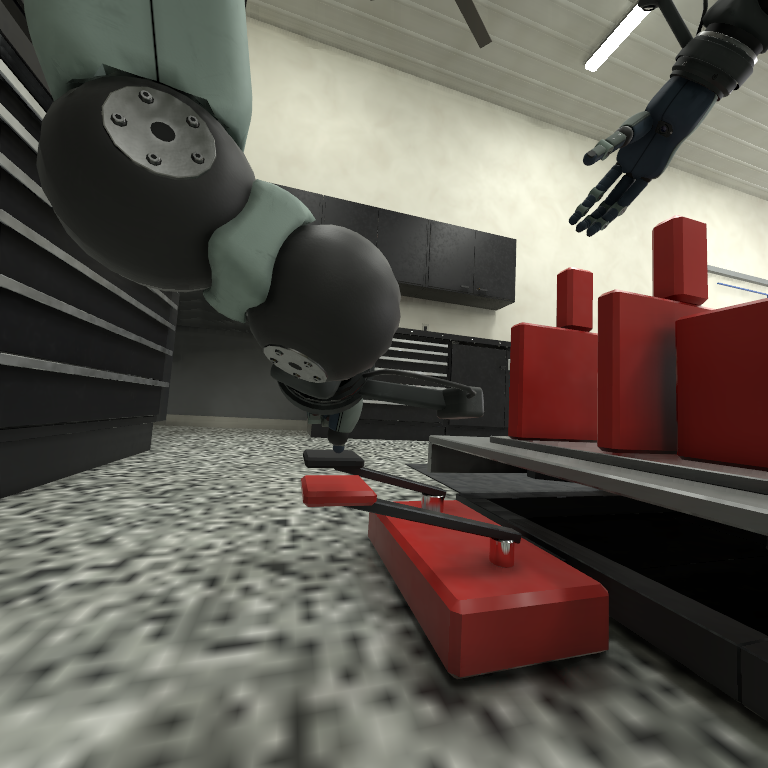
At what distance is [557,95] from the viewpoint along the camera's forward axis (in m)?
3.92

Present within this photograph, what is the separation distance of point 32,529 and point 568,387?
1054 mm

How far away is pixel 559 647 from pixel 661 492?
0.18 metres

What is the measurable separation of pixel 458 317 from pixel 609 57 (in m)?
3.14

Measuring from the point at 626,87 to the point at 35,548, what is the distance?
597.5 cm

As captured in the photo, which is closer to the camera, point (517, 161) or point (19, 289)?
point (19, 289)

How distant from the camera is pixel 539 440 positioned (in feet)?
2.17

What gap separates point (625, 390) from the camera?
0.46 meters

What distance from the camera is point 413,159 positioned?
3722 mm

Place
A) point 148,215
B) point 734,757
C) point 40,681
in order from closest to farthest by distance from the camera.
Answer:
point 148,215, point 734,757, point 40,681

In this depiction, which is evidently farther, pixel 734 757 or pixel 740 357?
pixel 740 357

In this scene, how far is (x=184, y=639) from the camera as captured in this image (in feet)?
1.12

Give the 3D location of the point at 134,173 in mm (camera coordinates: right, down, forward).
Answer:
(-73, -61, 95)

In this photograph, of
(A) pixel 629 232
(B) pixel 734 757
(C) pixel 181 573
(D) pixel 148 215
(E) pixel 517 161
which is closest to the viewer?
(D) pixel 148 215

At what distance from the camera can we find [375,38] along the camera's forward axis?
135.10 inches

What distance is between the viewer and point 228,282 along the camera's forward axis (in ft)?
0.39

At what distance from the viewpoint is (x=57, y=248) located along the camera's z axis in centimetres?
77.0

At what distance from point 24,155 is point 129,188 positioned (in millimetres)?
1011

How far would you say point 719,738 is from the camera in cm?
26.5

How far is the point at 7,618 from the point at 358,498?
1.366 ft

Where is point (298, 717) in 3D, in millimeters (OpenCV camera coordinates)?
(-69, 268, 262)

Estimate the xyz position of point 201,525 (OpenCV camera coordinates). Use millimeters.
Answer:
(-363, 282, 650)

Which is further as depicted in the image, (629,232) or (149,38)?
(629,232)
